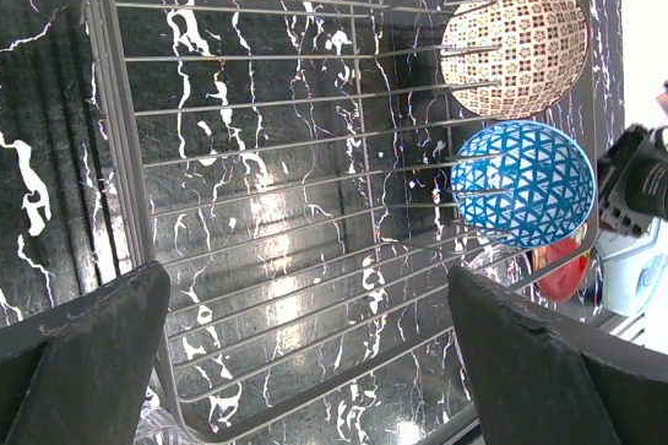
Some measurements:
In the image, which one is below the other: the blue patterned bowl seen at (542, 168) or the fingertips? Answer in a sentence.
In the image, the fingertips are below the blue patterned bowl seen at (542, 168).
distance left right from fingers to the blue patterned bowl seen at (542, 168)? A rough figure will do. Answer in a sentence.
I'd say 19 cm to the right.
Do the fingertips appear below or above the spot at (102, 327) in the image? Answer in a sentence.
In the image, the fingertips are above the spot at (102, 327).
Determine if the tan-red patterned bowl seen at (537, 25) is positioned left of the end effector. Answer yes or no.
no
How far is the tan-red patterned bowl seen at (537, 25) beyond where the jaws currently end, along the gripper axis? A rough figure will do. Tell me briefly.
Around 28 cm to go.
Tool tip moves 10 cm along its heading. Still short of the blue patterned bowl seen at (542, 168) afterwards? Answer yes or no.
yes
